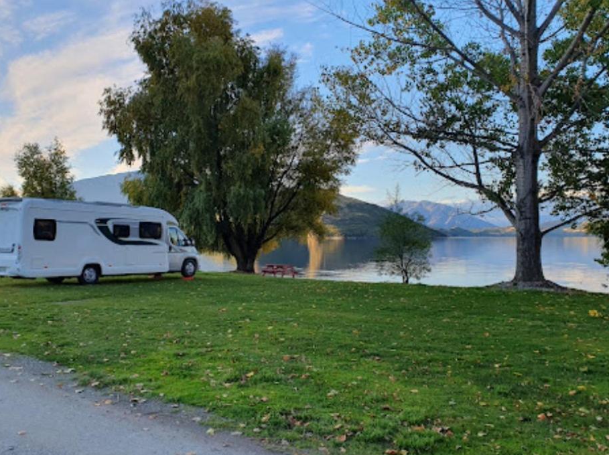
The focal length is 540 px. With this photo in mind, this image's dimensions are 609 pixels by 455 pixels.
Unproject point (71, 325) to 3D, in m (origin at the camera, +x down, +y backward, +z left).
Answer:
(1.84, -10.08, 4.37)

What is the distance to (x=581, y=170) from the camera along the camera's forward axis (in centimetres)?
1899

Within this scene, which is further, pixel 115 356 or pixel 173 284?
pixel 173 284

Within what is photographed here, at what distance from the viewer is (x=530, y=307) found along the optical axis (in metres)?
12.9

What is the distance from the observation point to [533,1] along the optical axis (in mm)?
14739

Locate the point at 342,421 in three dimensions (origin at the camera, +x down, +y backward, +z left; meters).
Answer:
(1.83, -5.16, -0.35)

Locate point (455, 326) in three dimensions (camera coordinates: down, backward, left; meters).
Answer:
(1.88, -10.35, -2.85)

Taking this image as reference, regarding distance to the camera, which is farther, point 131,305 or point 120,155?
point 120,155

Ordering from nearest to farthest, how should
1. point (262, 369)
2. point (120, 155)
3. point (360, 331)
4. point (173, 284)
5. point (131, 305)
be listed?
point (262, 369) < point (360, 331) < point (131, 305) < point (173, 284) < point (120, 155)

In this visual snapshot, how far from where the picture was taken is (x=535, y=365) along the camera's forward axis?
7.33 m

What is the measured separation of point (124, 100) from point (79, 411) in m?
26.2

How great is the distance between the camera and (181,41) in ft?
92.0

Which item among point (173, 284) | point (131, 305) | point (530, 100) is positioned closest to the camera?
point (131, 305)

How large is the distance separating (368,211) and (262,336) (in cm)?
5950

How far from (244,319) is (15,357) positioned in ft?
14.8

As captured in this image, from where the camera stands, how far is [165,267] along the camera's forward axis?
2086cm

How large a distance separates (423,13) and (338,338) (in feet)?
32.6

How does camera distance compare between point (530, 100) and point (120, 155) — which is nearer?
point (530, 100)

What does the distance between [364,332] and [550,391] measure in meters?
3.82

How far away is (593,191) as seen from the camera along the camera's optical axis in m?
19.3

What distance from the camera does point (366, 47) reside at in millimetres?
16611

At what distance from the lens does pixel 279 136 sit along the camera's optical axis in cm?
2974

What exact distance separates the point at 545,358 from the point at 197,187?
23.5 metres
